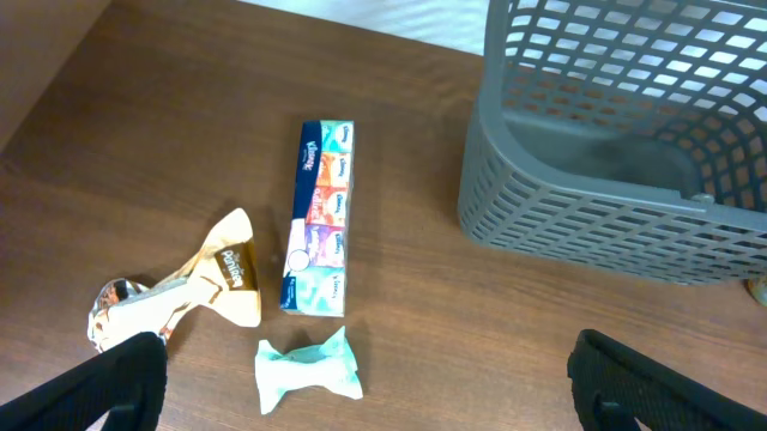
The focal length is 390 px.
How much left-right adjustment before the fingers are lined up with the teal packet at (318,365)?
Left 74 millimeters
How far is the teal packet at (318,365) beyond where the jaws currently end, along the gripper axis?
244 millimeters
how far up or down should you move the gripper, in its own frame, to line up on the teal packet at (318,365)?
Down 268 millimeters
